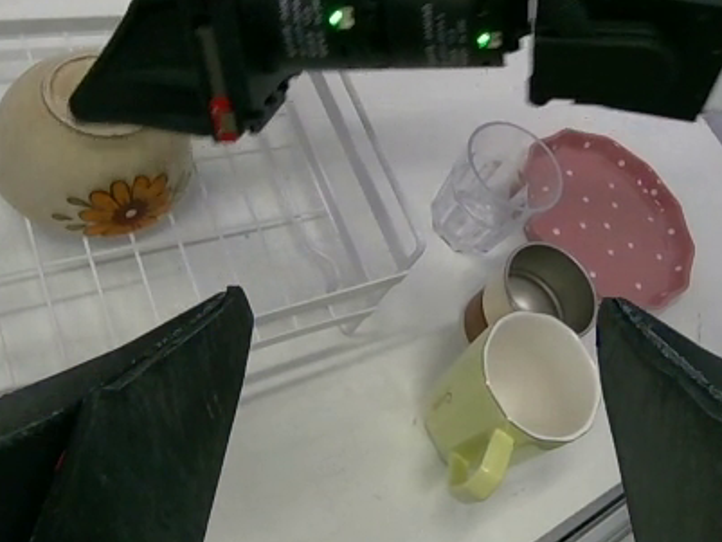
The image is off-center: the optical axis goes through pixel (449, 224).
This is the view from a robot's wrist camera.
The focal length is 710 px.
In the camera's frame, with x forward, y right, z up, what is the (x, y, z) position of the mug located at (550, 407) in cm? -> (45.2, 6.5, -11.8)
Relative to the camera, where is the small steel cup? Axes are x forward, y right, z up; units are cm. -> (55.1, 7.3, -4.2)
